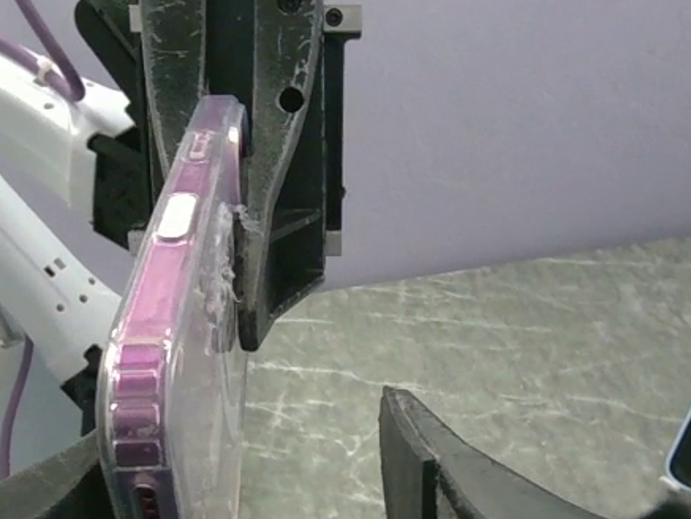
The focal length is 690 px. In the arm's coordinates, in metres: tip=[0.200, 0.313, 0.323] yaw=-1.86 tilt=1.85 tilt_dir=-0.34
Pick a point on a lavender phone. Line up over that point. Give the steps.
Lavender phone: pixel (174, 364)
Going straight down, the gripper lands: below the image
Error right in the image ≈ -0.005 m
Error up in the image ≈ -0.040 m (measured parallel to the ground, though from here the point appears above the landing spot)
Image right, in the arm's axes = (cos(yaw), sin(yaw)) = (cos(-1.86), sin(-1.86)) = (-0.285, -0.958)
Image up, in the arm's axes = (-sin(yaw), cos(yaw)) = (0.958, -0.285)
Move = error right × image right + error up × image up = -0.005 × (-0.285, -0.958) + (-0.040) × (0.958, -0.285) = (-0.037, 0.016) m
New position = tip + move = (0.200, 0.313) + (-0.037, 0.016) = (0.163, 0.329) m
Distance to move = √((-0.037)² + 0.016²) = 0.040 m
Lined up already (within 0.02 m)? 0.040 ≥ 0.02, so no
